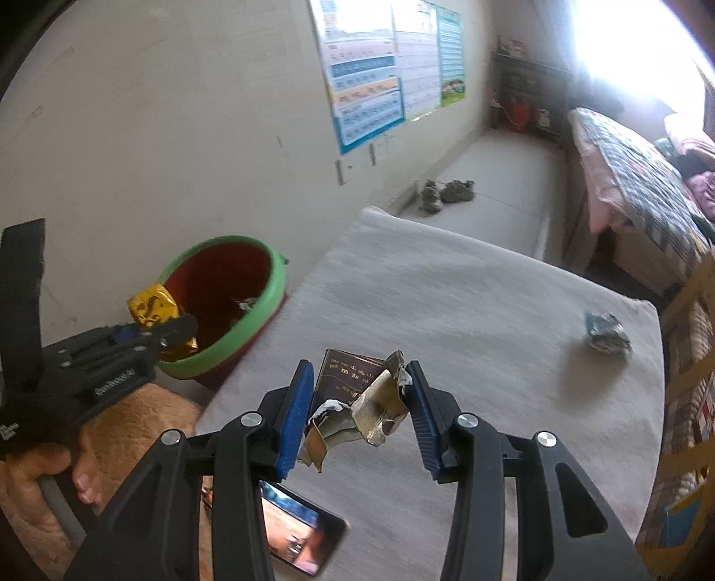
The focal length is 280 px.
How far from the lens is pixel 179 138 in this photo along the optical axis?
0.359 meters

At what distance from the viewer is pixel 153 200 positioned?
378 millimetres

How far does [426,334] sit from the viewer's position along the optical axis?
0.288m

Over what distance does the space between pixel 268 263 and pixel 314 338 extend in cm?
16.0

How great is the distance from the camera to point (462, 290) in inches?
12.41

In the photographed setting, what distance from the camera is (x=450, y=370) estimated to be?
260 mm

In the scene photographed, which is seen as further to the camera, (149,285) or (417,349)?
(149,285)

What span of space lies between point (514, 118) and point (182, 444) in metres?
2.684

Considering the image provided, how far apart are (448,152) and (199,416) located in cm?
160.9

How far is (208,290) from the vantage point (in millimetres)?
454

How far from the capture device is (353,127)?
0.714 m

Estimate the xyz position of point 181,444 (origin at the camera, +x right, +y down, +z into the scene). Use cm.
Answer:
(-5.3, 4.2, 6.1)

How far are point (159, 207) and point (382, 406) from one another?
0.528 m

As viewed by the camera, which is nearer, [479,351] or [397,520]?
[397,520]

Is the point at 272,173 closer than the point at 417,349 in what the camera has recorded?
No

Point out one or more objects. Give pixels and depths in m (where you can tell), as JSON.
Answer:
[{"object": "grey-covered table", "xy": [447, 291], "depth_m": 0.317}, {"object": "yellow wrapper", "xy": [151, 308], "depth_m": 0.163}, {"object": "phone", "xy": [304, 536]}, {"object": "bin", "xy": [272, 286], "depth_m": 0.319}]

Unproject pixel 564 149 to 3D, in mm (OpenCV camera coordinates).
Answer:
(1734, -1284, 1558)

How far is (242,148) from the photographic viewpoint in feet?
1.582
